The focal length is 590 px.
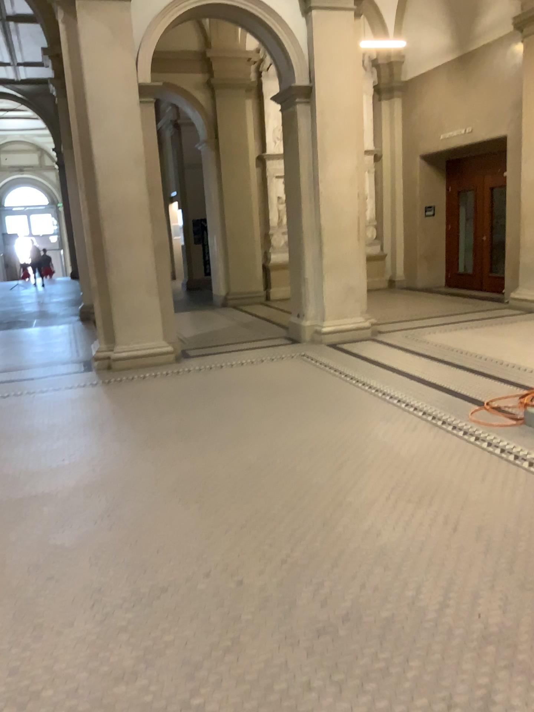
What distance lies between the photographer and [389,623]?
2.28 metres

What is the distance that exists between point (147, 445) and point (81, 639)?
2101 mm

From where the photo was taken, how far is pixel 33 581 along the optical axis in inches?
106

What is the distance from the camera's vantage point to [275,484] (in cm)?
358

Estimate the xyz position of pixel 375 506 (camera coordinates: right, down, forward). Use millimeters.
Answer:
(596, 859, 3227)

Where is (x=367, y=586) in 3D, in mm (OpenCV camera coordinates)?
(428, 1009, 2510)

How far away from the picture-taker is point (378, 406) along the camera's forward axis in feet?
16.1

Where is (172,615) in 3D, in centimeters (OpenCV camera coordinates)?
(-38, 108, 240)

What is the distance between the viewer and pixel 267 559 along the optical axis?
2770 millimetres

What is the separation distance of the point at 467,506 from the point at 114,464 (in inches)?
88.7

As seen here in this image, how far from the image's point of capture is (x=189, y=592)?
8.34ft

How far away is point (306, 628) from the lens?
2.27 meters

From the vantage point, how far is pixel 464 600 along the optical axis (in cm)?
238

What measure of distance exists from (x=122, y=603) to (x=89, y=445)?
205 cm

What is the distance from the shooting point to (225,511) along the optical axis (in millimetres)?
3260

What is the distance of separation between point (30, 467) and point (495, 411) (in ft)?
11.2

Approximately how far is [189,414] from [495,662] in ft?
10.8
